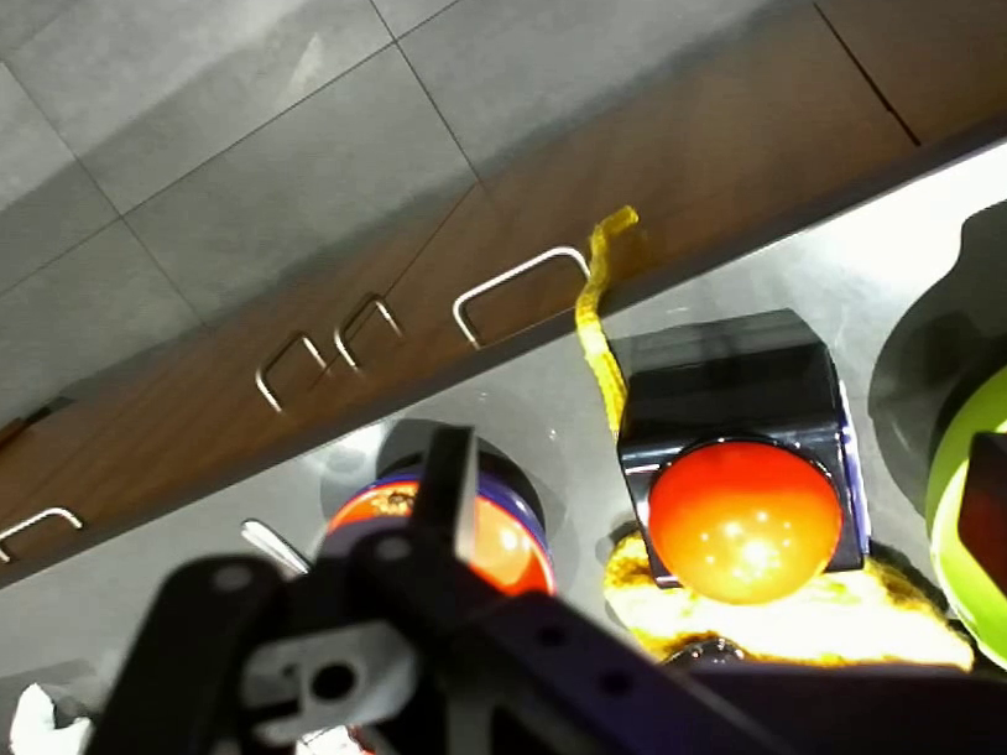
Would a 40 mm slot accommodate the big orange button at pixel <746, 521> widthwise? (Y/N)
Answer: N
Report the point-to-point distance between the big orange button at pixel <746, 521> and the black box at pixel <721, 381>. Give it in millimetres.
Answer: Approximately 90 mm
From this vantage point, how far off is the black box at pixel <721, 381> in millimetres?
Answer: Approximately 473 mm
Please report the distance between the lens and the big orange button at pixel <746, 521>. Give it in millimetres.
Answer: Approximately 407 mm
